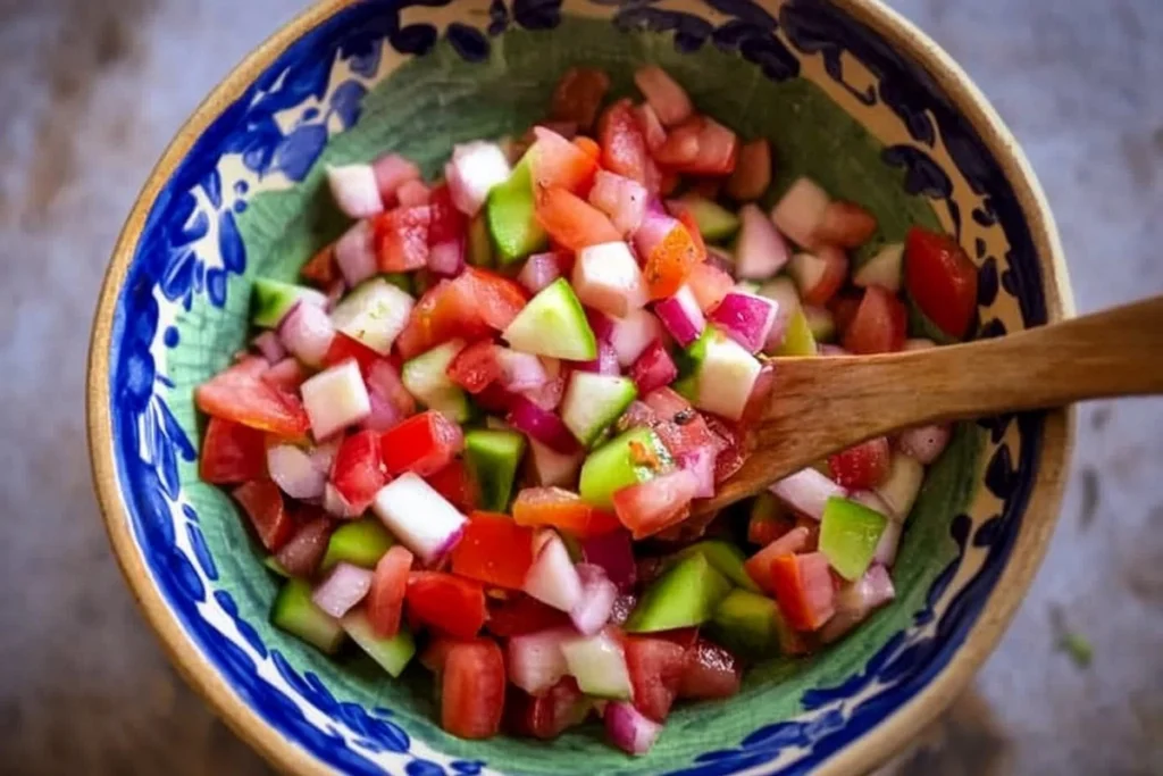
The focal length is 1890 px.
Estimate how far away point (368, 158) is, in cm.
38.6
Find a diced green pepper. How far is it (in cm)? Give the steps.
Pixel: (851, 535)
Edge pixels: (846, 499), (852, 581)
Size in the image = sqrt((852 - 846)**2 + (581 - 499)**2) = 82 px
Real size ~ 1.5 cm
Depth = focal length * real size / size in the image = 1890 * 1.5 / 82 = 34.6 cm
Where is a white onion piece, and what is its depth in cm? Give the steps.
Pixel: (419, 517)
Edge pixels: (384, 485), (451, 547)
Size in the image = sqrt((451 - 384)**2 + (547 - 485)**2) = 91 px
Real size ~ 1.7 cm
Depth = focal length * real size / size in the image = 1890 * 1.7 / 91 = 35.3 cm
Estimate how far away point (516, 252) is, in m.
0.364
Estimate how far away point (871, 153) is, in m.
0.372
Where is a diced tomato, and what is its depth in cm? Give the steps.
Pixel: (940, 281)
Edge pixels: (918, 227), (964, 335)
Size in the image = sqrt((964 - 918)**2 + (335 - 227)**2) = 117 px
Real size ~ 2.3 cm
Depth = focal length * real size / size in the image = 1890 * 2.3 / 117 = 37.2 cm
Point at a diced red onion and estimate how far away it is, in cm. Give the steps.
Pixel: (808, 492)
Edge pixels: (771, 487), (843, 494)
Size in the image = sqrt((843 - 771)**2 + (494 - 487)**2) = 72 px
Real size ~ 1.4 cm
Depth = focal length * real size / size in the image = 1890 * 1.4 / 72 = 36.8 cm
